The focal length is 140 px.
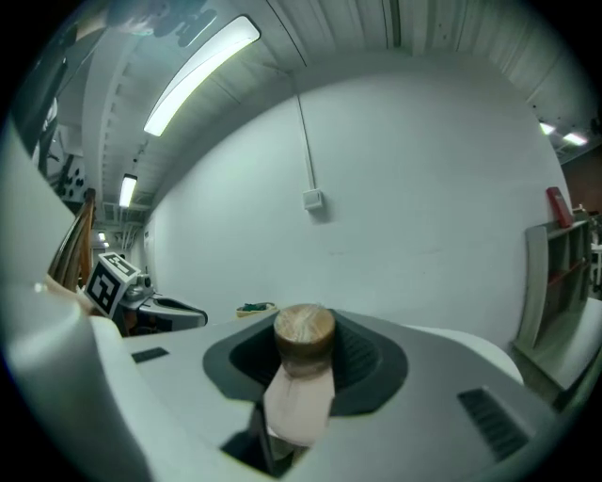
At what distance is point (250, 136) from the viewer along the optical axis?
88.2 centimetres

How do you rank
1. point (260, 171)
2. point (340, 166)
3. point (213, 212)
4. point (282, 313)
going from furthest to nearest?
point (213, 212) → point (260, 171) → point (340, 166) → point (282, 313)

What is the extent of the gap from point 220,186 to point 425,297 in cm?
142.8

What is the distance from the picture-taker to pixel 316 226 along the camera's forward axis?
0.673 meters

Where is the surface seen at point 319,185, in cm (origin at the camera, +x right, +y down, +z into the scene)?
(8.1, -26.3, 67.2)

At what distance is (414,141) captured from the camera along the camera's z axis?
1.584 feet

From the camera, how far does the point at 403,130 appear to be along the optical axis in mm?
501

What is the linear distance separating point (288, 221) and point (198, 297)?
1.154 metres

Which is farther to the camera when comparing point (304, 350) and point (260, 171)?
point (260, 171)

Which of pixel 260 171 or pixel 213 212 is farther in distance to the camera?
pixel 213 212

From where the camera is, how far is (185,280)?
1209 millimetres

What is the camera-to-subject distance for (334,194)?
2.104 ft

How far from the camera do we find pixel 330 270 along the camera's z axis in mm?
639

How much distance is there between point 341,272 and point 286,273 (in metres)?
0.286

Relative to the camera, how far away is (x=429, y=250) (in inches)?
18.45

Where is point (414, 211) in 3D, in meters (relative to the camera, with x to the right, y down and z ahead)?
(0.465, -0.117, 0.499)

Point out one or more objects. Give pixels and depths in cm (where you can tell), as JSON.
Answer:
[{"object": "shelf", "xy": [564, 274]}, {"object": "basket", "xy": [256, 308], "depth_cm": 65.6}, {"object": "bottle", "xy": [299, 400]}, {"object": "table", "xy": [483, 349]}, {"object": "wall box", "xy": [313, 200], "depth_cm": 63.8}]

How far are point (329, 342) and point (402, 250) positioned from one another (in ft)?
1.949
